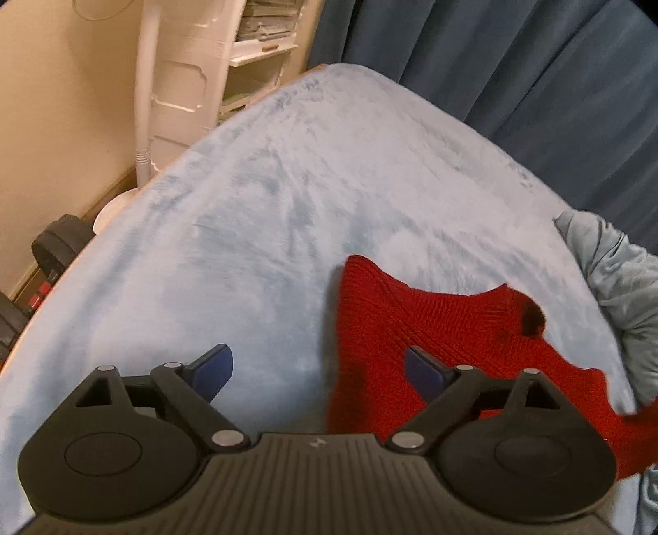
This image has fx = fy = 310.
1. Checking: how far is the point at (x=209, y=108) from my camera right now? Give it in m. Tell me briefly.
In camera coordinates, the point at (x=209, y=108) has a depth of 0.643m.
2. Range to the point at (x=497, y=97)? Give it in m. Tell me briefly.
Along the camera's viewing axis, the point at (x=497, y=97) is 0.819m out.
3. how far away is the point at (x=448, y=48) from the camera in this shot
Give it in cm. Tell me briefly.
The camera sees the point at (x=448, y=48) at a depth of 73.9cm.
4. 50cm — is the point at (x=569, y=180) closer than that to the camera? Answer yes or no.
no
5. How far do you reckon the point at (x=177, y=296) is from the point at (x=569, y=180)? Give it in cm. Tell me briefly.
Going straight from the point at (x=177, y=296) to the point at (x=569, y=180) covers 134.8cm.
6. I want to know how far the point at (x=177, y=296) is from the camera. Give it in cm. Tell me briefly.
In this image, the depth of the point at (x=177, y=296) is roughly 21.7cm.
